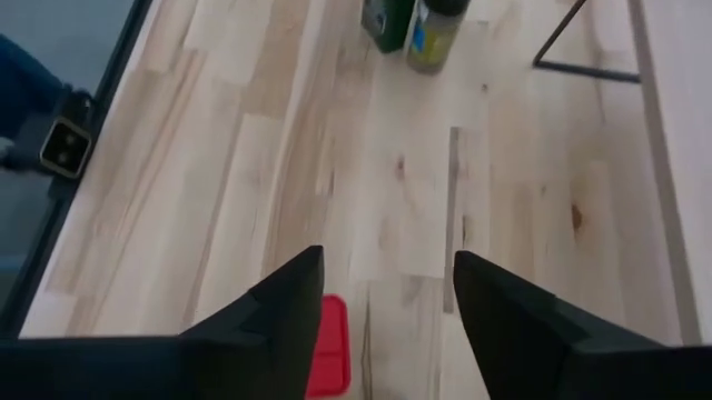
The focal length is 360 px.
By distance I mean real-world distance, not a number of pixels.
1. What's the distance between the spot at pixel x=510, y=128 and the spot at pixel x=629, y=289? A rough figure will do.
0.20 m
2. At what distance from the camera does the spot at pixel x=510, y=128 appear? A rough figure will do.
0.40 m
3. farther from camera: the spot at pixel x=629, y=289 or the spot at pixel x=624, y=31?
The spot at pixel x=624, y=31
